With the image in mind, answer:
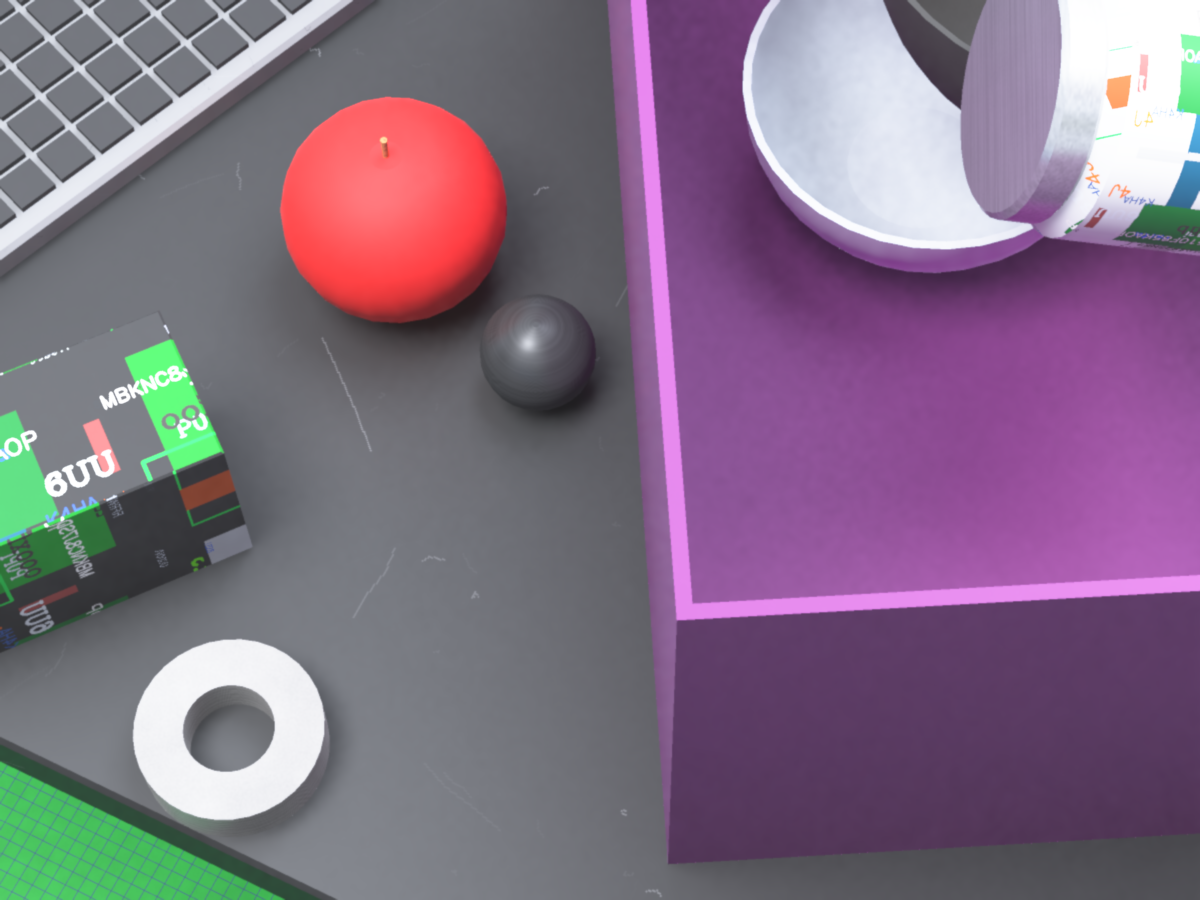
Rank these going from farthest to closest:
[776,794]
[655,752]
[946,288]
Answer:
[946,288] → [655,752] → [776,794]

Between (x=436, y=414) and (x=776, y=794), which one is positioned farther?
(x=436, y=414)

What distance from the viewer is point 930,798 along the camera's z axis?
0.906 meters

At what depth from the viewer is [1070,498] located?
1.010 m

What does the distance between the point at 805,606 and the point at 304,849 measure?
0.272m

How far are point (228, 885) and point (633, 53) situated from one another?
961mm

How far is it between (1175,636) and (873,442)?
0.247 meters

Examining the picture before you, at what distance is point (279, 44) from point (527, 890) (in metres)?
0.354

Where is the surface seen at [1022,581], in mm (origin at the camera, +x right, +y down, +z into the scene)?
(152, 47, 996)

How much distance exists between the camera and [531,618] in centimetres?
99.5

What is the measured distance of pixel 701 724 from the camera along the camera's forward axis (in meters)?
0.831

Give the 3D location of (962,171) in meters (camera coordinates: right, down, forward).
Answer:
(0.140, -0.107, 1.066)

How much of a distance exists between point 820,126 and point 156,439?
0.971 feet

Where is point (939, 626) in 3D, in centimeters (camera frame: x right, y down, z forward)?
(9.4, 4.9, 77.1)

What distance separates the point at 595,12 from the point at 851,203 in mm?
136

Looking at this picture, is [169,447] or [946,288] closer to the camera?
[169,447]

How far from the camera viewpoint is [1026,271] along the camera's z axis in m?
1.051

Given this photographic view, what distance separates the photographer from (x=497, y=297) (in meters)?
1.052

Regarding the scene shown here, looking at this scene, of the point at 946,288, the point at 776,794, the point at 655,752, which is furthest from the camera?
the point at 946,288

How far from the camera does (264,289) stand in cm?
105.5

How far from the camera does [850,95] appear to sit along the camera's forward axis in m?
1.078

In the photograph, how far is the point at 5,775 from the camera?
1.727 metres
